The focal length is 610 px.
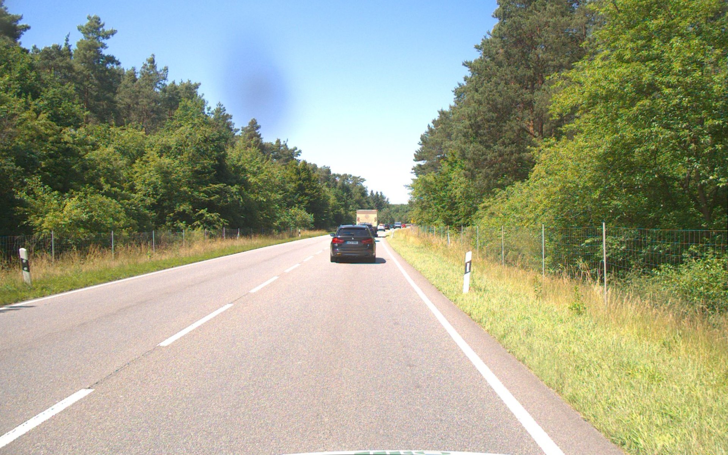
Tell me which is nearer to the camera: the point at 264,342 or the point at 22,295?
the point at 264,342

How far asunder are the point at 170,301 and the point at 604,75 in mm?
11421

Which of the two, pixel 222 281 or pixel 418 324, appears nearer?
pixel 418 324

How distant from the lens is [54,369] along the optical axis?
6332 millimetres

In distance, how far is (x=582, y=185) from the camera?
20877mm

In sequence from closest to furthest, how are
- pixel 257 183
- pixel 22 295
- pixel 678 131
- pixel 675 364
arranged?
pixel 675 364 → pixel 22 295 → pixel 678 131 → pixel 257 183

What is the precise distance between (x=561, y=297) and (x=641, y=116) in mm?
5751

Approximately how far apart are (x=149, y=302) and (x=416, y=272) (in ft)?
33.1

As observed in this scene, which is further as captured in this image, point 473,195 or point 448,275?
point 473,195

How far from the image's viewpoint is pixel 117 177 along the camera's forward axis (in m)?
45.1

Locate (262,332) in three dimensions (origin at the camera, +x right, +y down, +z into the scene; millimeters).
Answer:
(-1524, 1465, 8687)

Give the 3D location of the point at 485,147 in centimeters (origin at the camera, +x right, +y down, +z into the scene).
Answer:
(787, -495, 4177)

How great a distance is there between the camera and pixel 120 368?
21.0ft

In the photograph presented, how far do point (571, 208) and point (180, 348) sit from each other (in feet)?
60.9

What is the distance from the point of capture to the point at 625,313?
9.10 metres

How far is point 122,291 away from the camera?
13881 millimetres

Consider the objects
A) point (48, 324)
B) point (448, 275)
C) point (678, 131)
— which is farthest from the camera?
point (448, 275)

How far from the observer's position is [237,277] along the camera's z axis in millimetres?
17632

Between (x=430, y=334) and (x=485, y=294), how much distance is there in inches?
157

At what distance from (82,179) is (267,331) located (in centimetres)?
3295

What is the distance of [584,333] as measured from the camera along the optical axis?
8319 mm

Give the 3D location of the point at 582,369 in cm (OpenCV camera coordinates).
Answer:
(214, 140, 616)

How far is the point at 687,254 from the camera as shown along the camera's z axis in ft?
51.2
